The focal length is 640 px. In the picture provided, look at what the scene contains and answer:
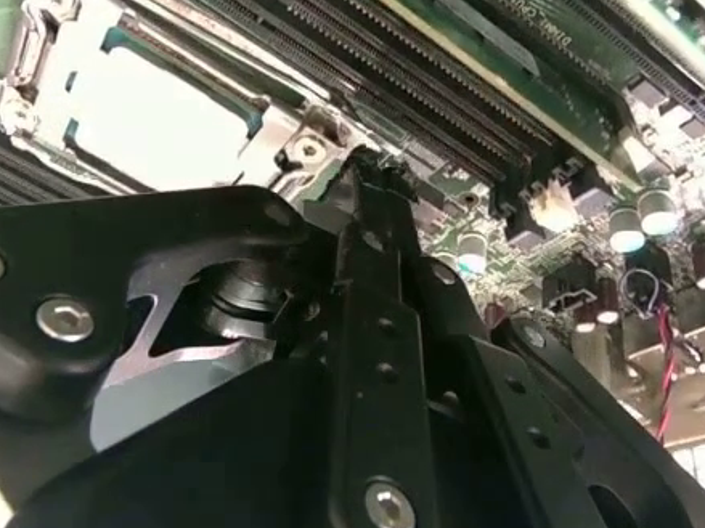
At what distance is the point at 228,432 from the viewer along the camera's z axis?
0.236ft

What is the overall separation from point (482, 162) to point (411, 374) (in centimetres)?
8.5

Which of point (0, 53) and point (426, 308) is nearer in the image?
point (426, 308)

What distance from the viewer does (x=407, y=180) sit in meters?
0.168

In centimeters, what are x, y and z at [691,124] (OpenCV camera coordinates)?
(7.5, -3.1, 14.2)

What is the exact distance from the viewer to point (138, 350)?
0.305ft

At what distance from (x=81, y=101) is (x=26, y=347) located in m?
0.117

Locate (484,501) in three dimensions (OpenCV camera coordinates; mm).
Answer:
(16, 28, 78)

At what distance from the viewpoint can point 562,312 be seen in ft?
0.673

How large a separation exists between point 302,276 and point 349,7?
0.062m

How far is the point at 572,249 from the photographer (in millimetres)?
182

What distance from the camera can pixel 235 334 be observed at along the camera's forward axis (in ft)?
0.370

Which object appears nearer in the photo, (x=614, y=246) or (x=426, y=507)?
(x=426, y=507)

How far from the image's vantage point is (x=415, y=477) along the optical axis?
0.225 feet

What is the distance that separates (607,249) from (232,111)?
0.357 feet

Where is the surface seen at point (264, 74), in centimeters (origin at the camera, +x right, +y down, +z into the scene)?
(-2.1, -4.6, 15.1)

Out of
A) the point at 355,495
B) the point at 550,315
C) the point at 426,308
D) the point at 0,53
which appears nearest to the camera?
the point at 355,495

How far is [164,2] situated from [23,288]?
0.094m

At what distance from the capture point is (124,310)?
0.246ft

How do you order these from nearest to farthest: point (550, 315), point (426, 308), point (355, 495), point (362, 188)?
1. point (355, 495)
2. point (426, 308)
3. point (362, 188)
4. point (550, 315)

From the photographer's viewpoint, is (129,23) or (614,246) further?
(614,246)

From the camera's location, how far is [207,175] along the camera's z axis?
0.174m

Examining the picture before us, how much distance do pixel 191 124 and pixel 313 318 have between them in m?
0.080
